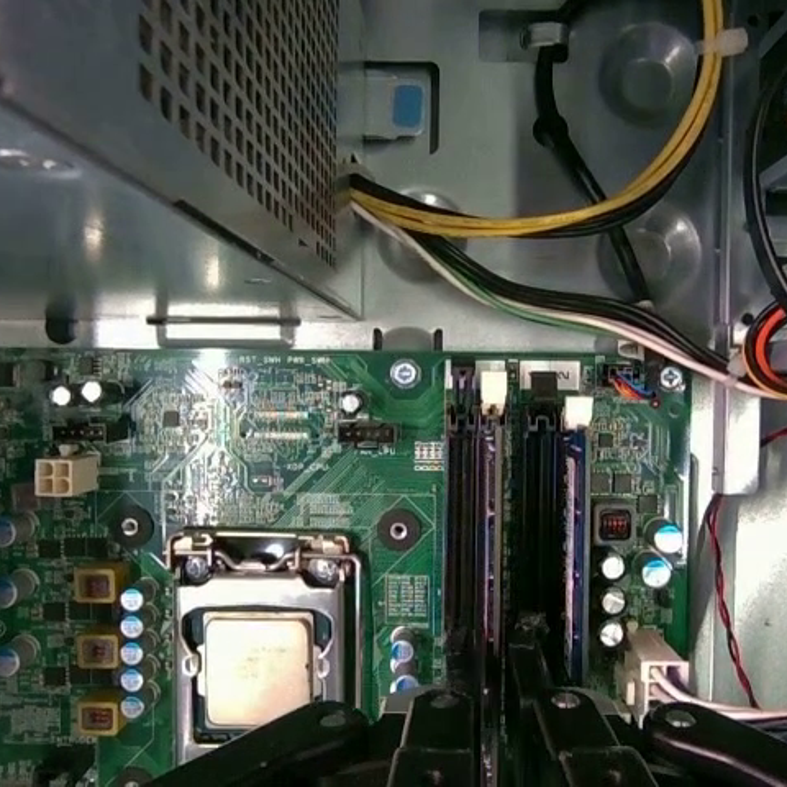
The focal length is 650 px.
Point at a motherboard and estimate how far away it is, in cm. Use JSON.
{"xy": [189, 545], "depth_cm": 17.7}
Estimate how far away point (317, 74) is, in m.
0.128
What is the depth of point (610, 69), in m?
0.185
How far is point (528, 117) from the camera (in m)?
0.186
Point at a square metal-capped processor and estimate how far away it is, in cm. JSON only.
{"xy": [259, 656], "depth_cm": 17.5}
